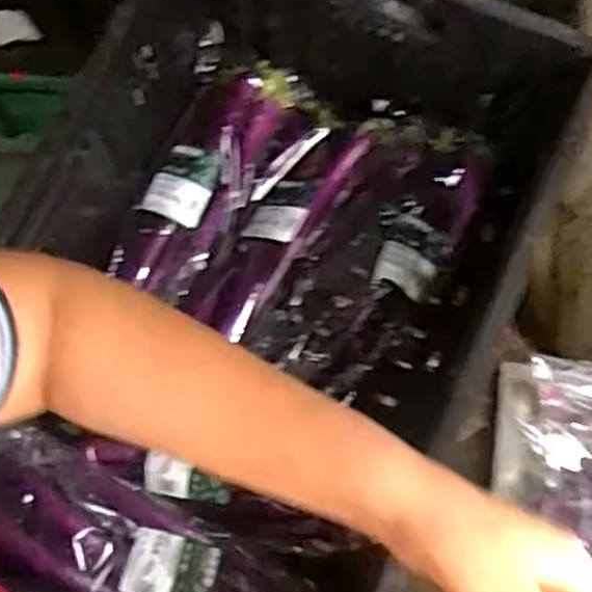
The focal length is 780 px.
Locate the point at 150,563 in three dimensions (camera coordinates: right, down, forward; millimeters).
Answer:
(-124, 228, 648)

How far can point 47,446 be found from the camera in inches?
27.39

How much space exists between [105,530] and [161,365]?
13.07 inches

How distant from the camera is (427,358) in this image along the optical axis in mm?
798

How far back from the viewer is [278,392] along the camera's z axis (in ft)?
1.194

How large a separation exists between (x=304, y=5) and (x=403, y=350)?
0.348 metres

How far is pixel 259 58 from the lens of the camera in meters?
0.862

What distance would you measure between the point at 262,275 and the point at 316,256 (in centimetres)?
6.3

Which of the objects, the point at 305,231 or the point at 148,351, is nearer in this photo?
the point at 148,351

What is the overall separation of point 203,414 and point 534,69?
53.5cm

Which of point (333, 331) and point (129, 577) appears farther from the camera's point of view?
point (333, 331)

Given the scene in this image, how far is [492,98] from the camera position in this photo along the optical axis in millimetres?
755

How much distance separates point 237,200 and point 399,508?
53.5 cm

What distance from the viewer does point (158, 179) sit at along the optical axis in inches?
31.80

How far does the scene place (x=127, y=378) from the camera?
14.49 inches

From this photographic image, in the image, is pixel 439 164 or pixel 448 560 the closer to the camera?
pixel 448 560

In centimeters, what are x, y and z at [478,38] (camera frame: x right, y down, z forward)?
(16.9, -23.5, 74.8)

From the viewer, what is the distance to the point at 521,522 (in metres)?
0.337

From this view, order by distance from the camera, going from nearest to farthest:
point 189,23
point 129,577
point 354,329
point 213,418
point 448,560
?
point 448,560 < point 213,418 < point 129,577 < point 354,329 < point 189,23

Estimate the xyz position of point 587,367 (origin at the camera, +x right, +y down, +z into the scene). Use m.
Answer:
(0.208, 0.052, 0.555)

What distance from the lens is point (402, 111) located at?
2.729 feet

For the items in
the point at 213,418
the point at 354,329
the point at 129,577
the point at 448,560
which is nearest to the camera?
the point at 448,560

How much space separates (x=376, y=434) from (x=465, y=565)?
0.069 metres
